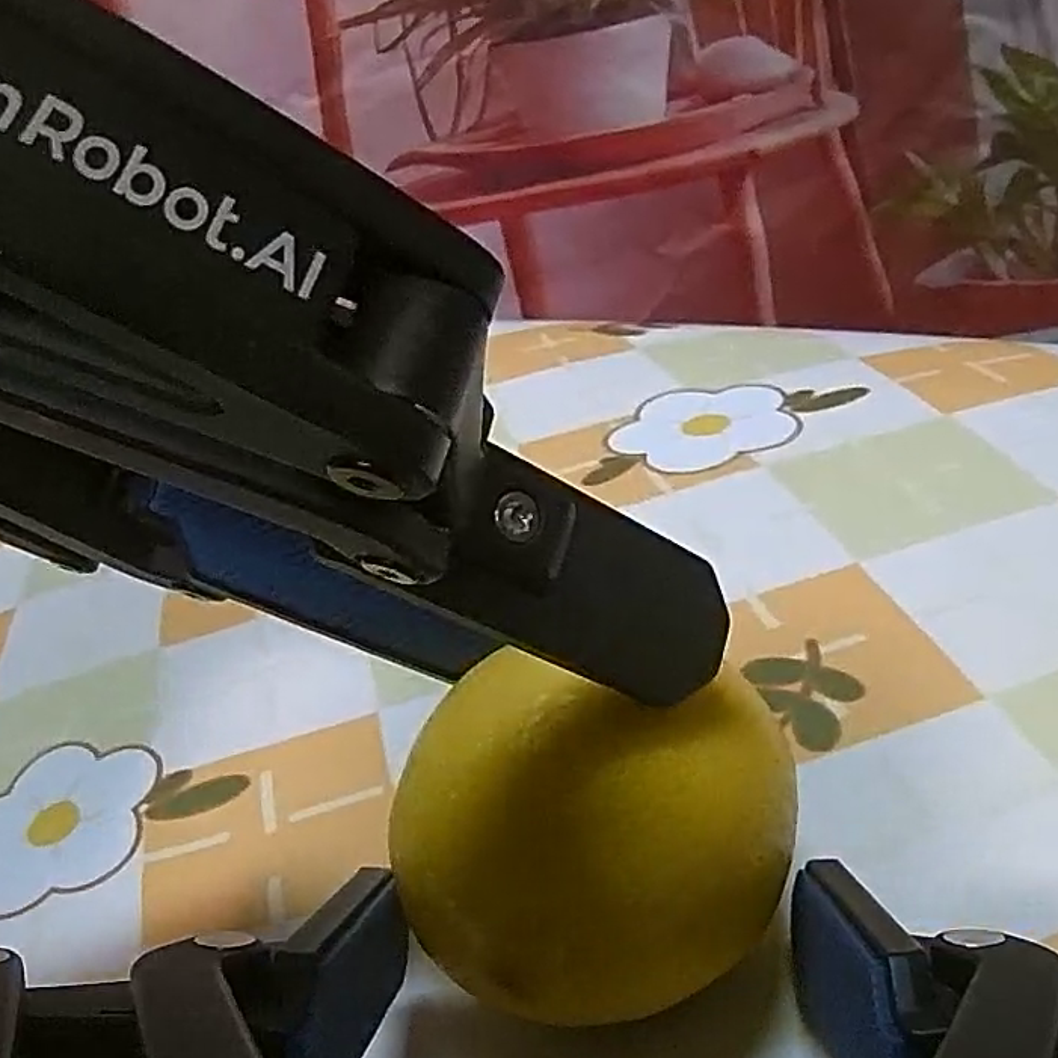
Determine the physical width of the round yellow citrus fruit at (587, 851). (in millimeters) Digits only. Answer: 47
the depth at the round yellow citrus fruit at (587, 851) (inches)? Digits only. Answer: 4.7
